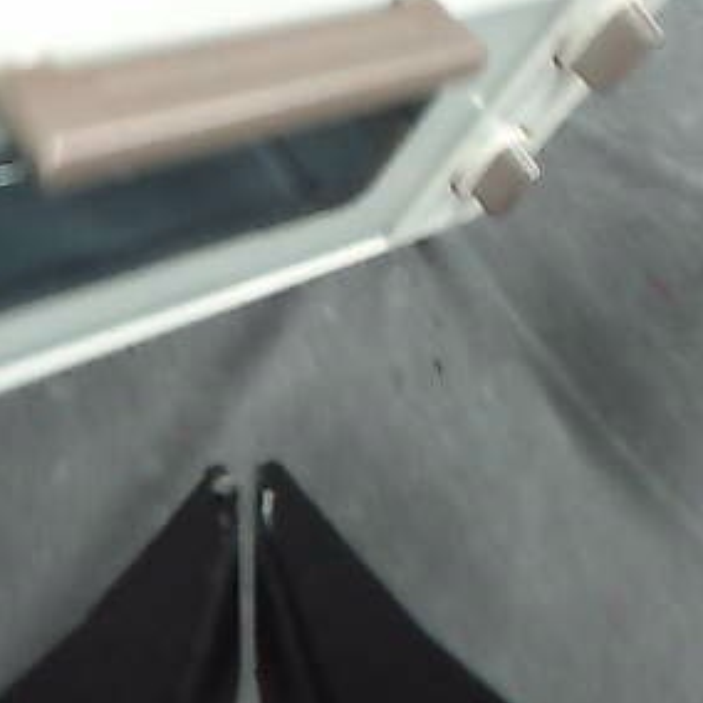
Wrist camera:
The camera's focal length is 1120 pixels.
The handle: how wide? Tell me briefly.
0.026 meters wide.
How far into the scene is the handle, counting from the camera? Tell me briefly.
0.255 meters.
